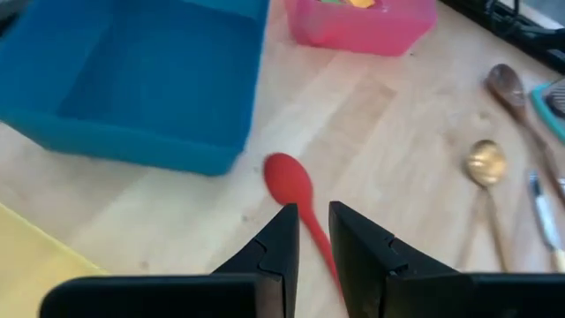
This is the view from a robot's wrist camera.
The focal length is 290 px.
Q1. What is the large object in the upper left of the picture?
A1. It is a blue open-topped bin or box.

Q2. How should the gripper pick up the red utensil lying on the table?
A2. Close the jaws across its thin handle from either side, then lift it gently.

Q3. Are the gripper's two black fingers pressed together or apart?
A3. They are apart, with a gap between them.

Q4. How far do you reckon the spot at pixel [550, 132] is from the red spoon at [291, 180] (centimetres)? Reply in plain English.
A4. Just about 39.6 cm.

